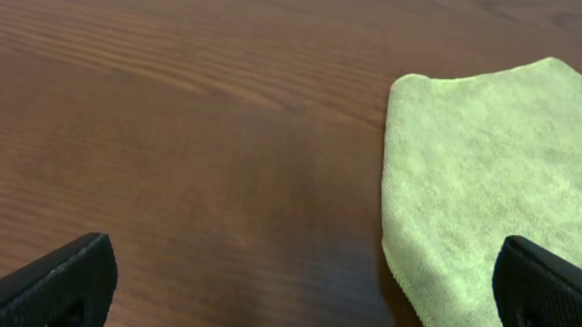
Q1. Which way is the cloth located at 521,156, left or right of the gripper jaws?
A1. Right

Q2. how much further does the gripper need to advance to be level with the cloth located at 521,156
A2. 8.1 in

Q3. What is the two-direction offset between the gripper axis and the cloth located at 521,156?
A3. Right: 6.8 in / down: 4.0 in

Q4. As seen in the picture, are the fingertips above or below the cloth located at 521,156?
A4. Below

